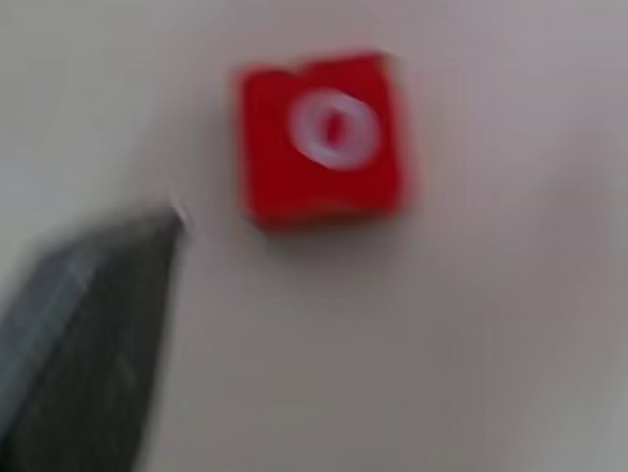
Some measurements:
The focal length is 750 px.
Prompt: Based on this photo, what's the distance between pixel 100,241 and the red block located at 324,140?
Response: 6.6 centimetres

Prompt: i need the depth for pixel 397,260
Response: 14.4 centimetres

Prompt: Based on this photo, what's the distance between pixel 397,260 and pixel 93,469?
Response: 8.4 centimetres

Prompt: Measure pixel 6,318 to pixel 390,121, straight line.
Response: 8.6 centimetres

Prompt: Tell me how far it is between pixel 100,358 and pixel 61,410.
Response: 0.8 centimetres

